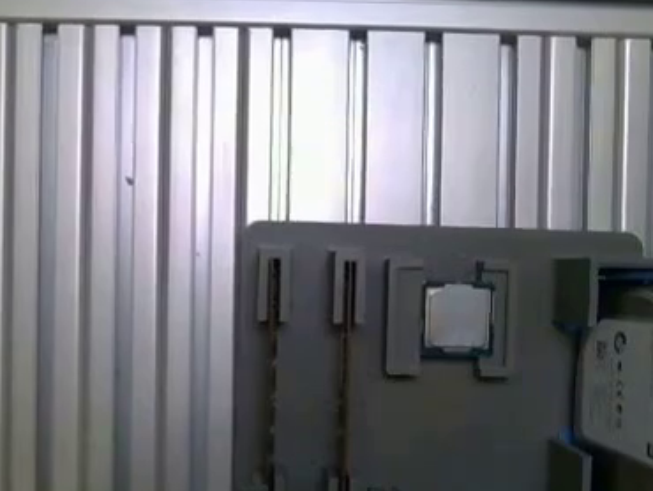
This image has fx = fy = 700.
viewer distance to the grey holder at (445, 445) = 14 inches
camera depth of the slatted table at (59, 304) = 14 inches
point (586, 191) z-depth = 15 inches
